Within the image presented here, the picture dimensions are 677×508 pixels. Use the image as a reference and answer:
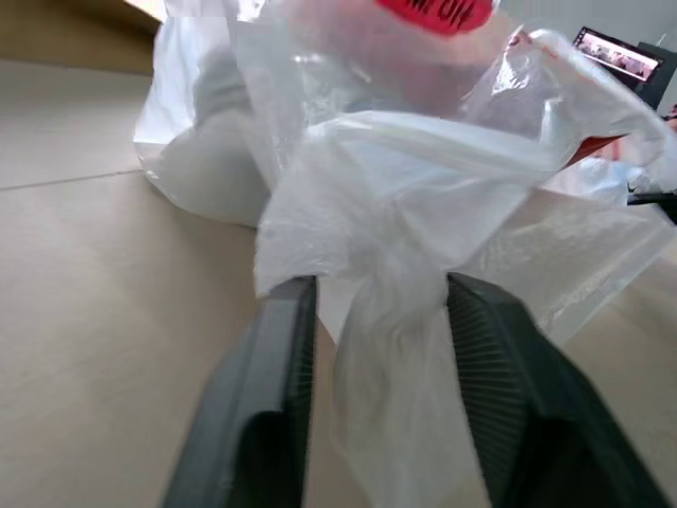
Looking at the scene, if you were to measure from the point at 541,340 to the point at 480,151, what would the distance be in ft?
0.160

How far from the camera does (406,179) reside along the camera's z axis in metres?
0.096

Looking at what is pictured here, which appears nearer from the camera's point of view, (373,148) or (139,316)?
(373,148)

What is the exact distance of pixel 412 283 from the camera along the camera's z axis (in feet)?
0.323

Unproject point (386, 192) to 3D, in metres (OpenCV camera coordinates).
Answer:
(0.011, -0.014, 0.095)

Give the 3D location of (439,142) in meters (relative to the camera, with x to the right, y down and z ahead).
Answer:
(0.024, -0.026, 0.096)

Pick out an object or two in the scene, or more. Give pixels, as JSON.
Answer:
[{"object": "bag", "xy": [390, 349]}]

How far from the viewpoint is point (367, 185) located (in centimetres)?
9.5

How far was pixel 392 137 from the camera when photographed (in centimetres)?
9.6

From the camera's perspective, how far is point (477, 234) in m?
0.103

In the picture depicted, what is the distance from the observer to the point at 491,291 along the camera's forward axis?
8.5 cm

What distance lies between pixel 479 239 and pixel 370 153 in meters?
0.035

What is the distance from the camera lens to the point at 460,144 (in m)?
0.097

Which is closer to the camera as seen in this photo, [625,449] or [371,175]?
[625,449]

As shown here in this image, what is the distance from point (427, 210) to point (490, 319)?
3.3 cm

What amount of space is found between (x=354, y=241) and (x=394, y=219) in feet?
0.034

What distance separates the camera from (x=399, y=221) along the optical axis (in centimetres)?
9.7

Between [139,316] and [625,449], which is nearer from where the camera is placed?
[625,449]
